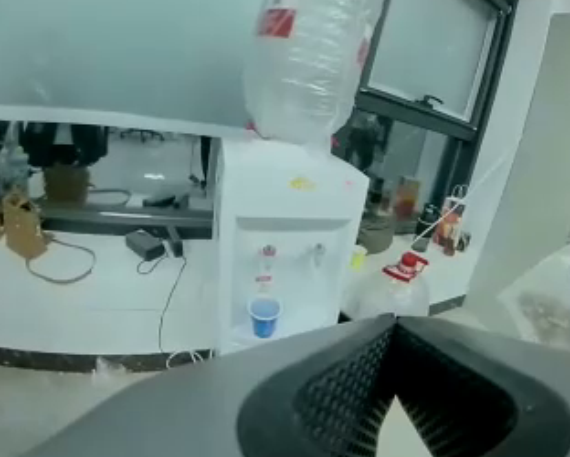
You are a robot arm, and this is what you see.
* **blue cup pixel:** (262, 315)
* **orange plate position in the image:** can't see any orange plate
